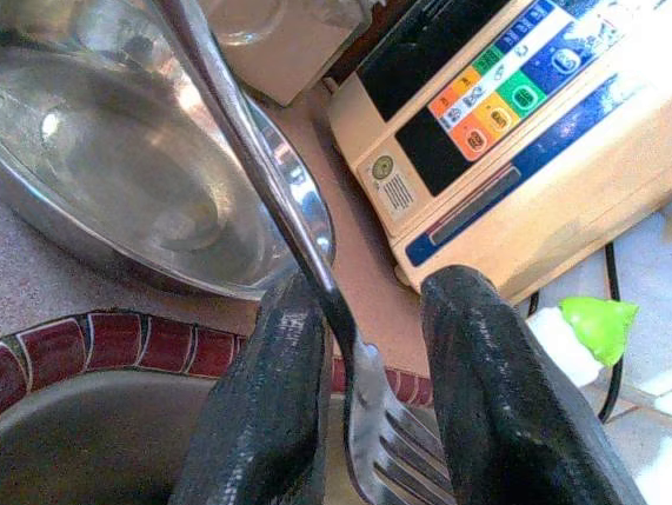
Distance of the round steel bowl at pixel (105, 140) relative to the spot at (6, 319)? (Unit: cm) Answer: I'd say 10.8 centimeters.
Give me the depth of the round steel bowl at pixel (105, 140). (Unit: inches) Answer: Roughly 8.4 inches.
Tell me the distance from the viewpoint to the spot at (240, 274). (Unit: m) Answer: It's 0.206 meters away.
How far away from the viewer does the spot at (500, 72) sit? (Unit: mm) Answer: Maybe 305 millimeters.
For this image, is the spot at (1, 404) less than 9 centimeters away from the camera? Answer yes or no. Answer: No.
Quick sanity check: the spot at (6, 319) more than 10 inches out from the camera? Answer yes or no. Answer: No.
